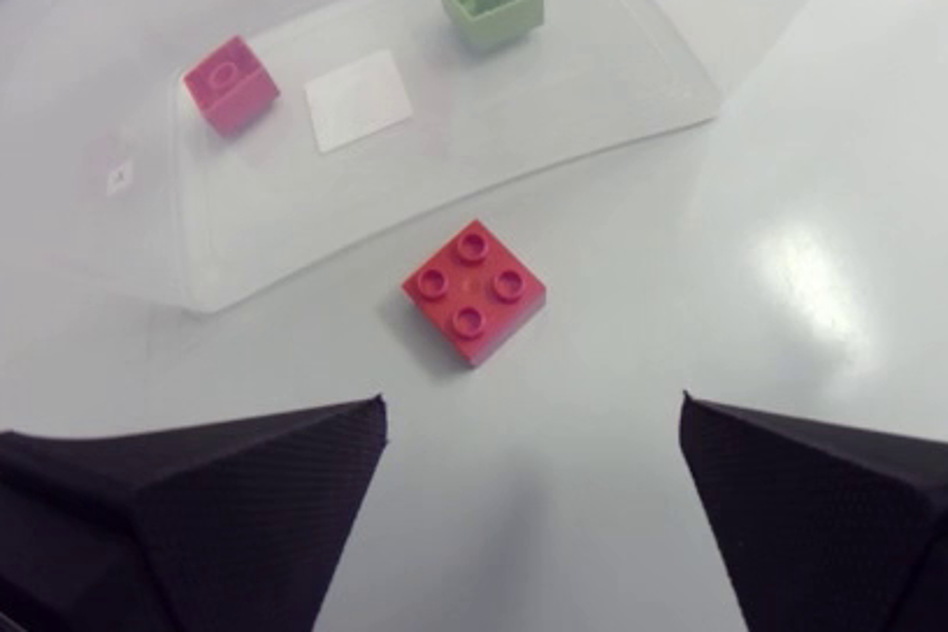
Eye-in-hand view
* **width across the red brick at (477,293):** 3.2 cm
* **viewer distance to the pale green brick at (491,1):** 18.7 cm
* **the red brick at (477,293) z-depth:** 15.6 cm
* **dist the red brick at (477,293) to the pale green brick at (491,1):** 11.8 cm
